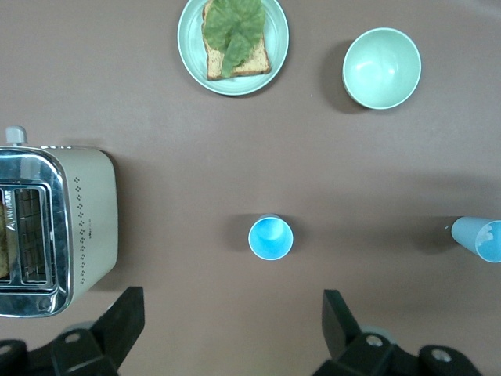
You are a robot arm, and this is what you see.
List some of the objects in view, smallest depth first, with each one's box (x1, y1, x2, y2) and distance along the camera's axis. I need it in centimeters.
silver toaster: [0, 127, 118, 317]; 43.1 cm
bread slice: [0, 200, 9, 278]; 44.4 cm
blue cup: [452, 217, 501, 262]; 53.3 cm
green lettuce leaf: [203, 0, 265, 78]; 53.7 cm
bread slice: [202, 0, 271, 81]; 55.1 cm
mint green bowl: [342, 27, 421, 110]; 55.6 cm
mint green plate: [178, 0, 289, 96]; 55.6 cm
blue cup: [248, 214, 294, 261]; 59.9 cm

